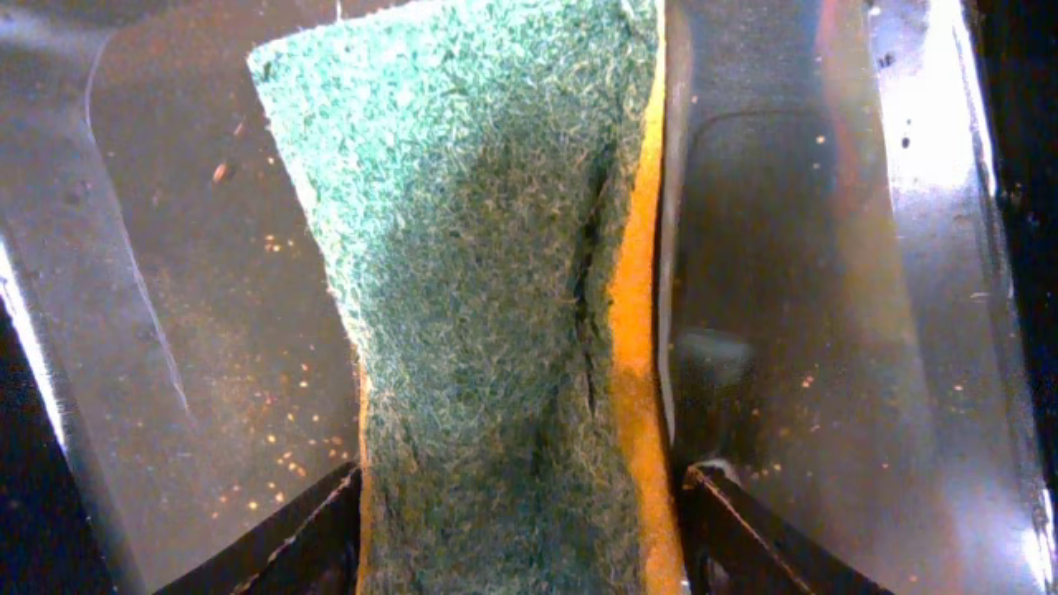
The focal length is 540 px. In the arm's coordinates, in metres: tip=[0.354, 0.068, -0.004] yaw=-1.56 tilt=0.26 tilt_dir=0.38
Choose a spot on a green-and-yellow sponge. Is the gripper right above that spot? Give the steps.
Green-and-yellow sponge: at (478, 248)
Where the gripper would land: (523, 492)
Offset right in the picture ≈ -0.007 m
Offset up in the picture ≈ 0.043 m
Picture right, in the arm's axes = (cos(yaw), sin(yaw)) = (cos(-1.56), sin(-1.56)) = (0.011, -1.000)
Picture up, in the arm's axes = (-sin(yaw), cos(yaw)) = (1.000, 0.011)
Move = offset right × picture right + offset up × picture up = -0.007 × (0.011, -1.000) + 0.043 × (1.000, 0.011) = (0.043, 0.007) m
Target = tip + move = (0.354, 0.068) + (0.043, 0.007) = (0.397, 0.075) m
Distance to move = √(0.043² + 0.007²) = 0.044 m
Lined up (within 0.02 m)? 0.044 ≥ 0.02, so no
